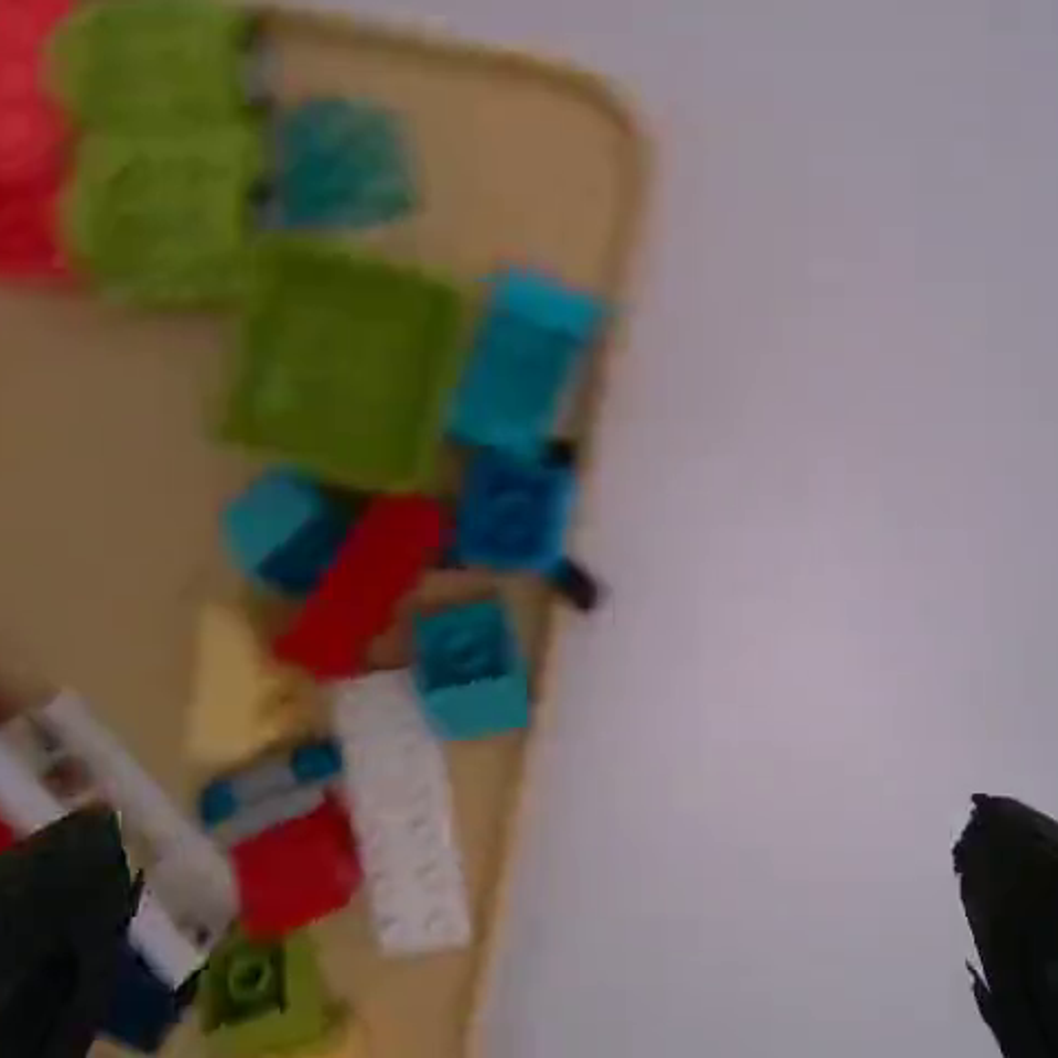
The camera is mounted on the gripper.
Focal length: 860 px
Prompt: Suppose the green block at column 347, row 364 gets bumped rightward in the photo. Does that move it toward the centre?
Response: yes

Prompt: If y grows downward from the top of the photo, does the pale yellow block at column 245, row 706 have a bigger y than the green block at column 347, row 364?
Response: yes

